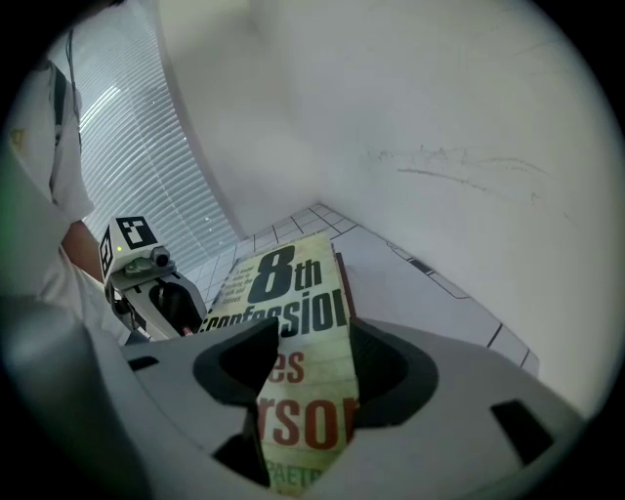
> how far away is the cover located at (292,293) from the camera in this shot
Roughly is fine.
12 centimeters
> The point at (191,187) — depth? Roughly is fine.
37 centimeters
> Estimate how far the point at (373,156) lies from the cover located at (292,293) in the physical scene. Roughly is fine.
21 centimeters
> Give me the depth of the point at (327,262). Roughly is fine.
13 centimeters
